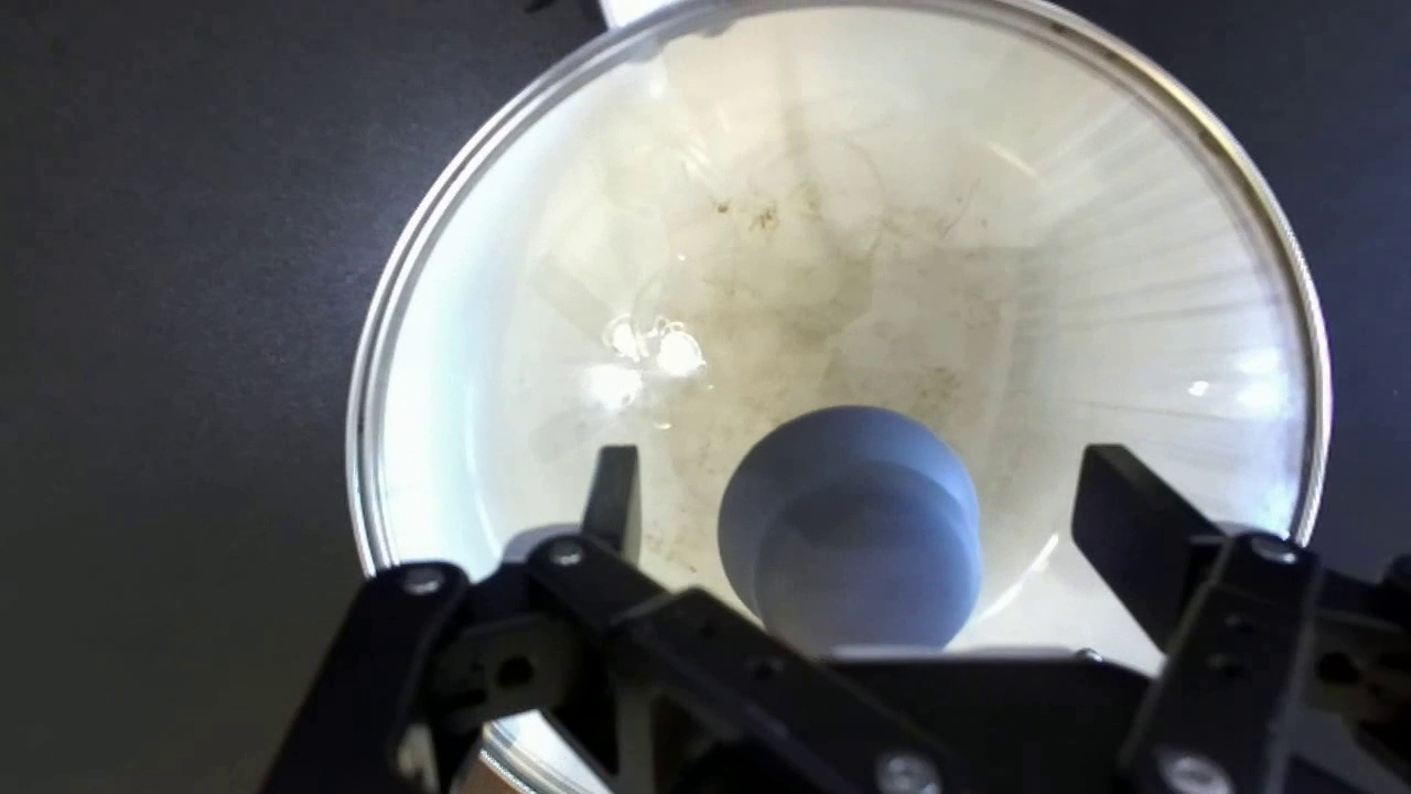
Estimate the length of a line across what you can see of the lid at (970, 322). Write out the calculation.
Physical size ≈ 25.0 cm
Endpoints: (398, 244), (1327, 371)
Size in pixels = √((1327 - 398)² + (371 - 244)²) = 938 px
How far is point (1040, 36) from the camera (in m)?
0.20
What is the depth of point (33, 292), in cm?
29.3
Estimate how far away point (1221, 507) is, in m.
0.24
